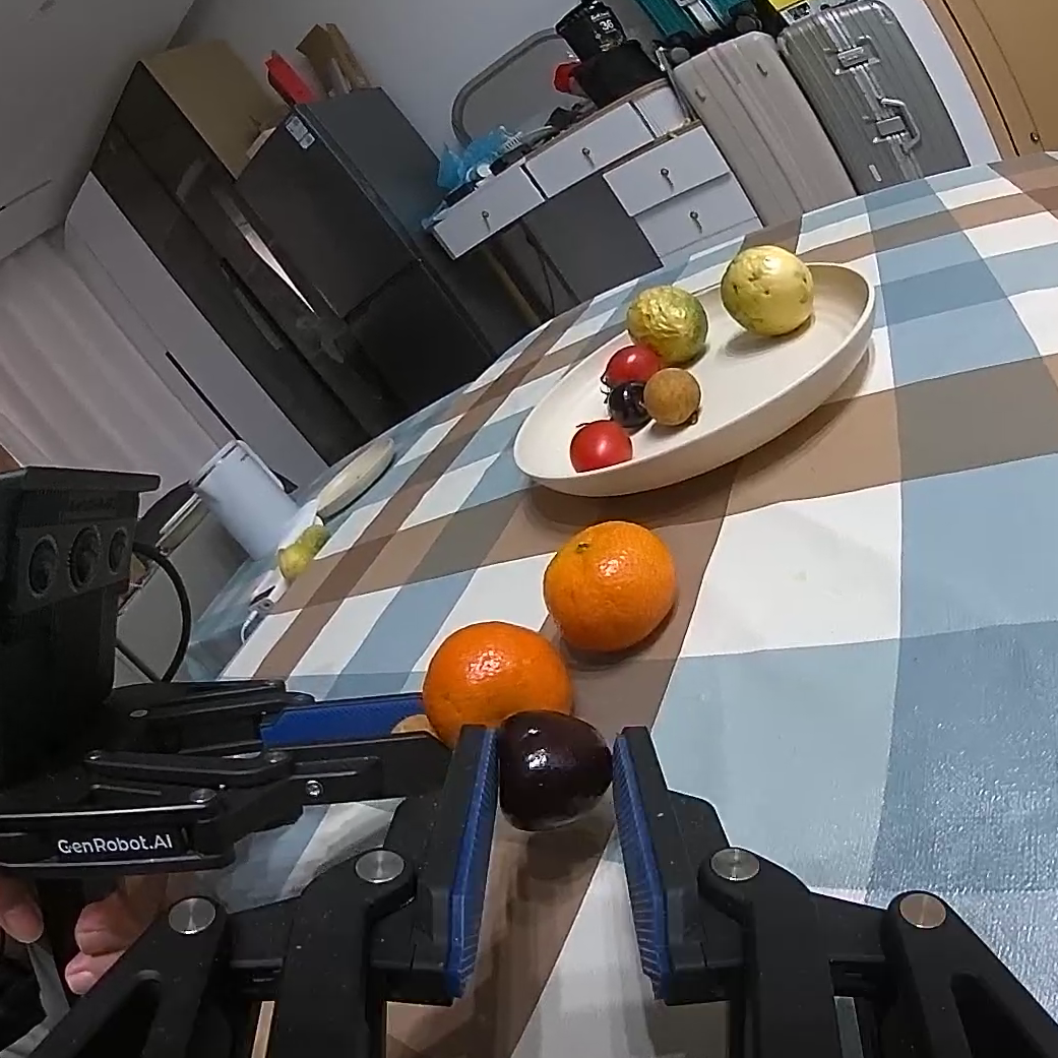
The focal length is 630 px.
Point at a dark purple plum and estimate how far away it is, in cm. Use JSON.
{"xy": [555, 769], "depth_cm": 12.1}
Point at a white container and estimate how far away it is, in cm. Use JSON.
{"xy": [247, 502], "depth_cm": 112.9}
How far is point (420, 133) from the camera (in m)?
1.979
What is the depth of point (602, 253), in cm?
215.5
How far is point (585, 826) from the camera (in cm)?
15.5
